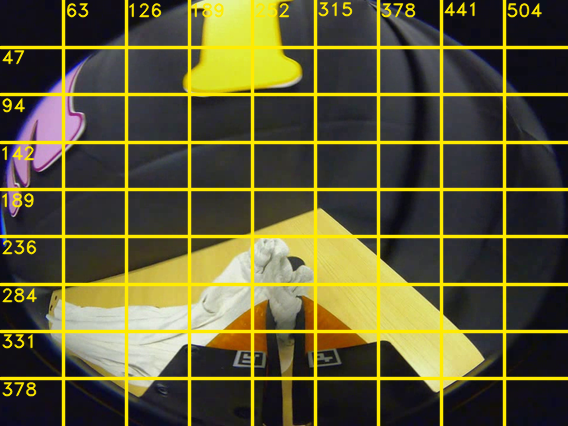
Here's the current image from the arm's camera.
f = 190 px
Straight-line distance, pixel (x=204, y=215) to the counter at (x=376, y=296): 0.319 metres.
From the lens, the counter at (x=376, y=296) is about 0.215 metres away.
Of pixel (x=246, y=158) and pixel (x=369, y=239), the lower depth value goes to pixel (x=246, y=158).
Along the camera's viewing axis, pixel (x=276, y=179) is 0.341 metres out.
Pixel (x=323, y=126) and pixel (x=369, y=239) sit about 0.360 metres from each other.
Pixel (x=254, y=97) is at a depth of 0.224 metres.
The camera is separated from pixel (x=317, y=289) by 0.253 metres.
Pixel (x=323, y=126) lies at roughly 0.304 metres from the camera.
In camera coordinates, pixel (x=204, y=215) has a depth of 0.326 metres.
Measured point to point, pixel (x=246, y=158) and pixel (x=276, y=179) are 0.076 metres apart.
